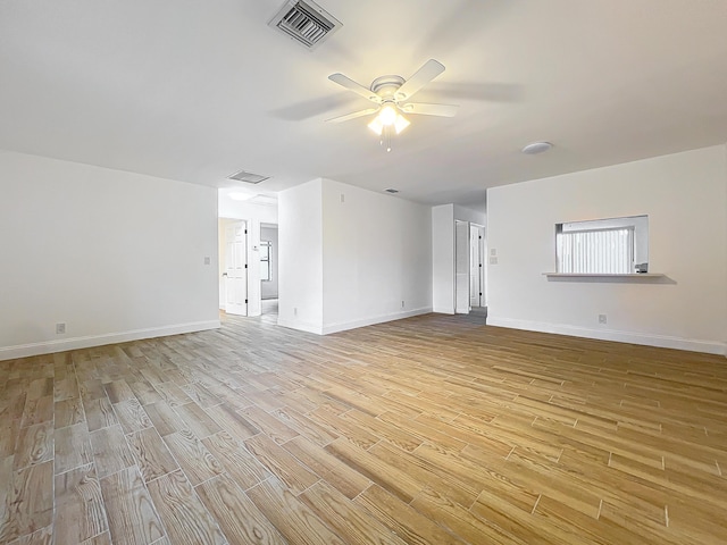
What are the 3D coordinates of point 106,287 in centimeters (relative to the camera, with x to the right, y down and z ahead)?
(-362, 22, 423)

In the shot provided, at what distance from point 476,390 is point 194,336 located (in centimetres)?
420

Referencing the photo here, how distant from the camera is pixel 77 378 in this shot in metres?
2.89

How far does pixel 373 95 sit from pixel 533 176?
3.63 meters

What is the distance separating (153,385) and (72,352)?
2119mm

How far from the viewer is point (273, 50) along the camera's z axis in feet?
6.29

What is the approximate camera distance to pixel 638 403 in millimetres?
2295

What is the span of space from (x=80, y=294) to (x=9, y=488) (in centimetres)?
344

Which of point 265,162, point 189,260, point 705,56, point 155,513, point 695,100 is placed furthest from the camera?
point 189,260

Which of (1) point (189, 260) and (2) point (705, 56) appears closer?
(2) point (705, 56)

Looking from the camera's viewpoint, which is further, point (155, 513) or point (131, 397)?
point (131, 397)

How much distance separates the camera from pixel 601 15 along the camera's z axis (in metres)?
1.67

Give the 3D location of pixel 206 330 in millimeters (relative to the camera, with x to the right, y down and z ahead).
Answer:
(-2688, 1000, 5133)

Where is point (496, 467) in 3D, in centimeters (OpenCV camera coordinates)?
(70, 103, 158)

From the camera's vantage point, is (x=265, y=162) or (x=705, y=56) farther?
(x=265, y=162)

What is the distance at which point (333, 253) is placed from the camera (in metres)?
4.90

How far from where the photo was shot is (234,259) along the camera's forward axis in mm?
7098

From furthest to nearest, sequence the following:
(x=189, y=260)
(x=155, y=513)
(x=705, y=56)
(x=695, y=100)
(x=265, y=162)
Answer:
(x=189, y=260)
(x=265, y=162)
(x=695, y=100)
(x=705, y=56)
(x=155, y=513)

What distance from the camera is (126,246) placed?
441 cm

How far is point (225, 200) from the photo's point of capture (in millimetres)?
6387

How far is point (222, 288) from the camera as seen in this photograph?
7.70m

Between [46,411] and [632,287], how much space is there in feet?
20.9

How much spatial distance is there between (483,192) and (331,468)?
542cm
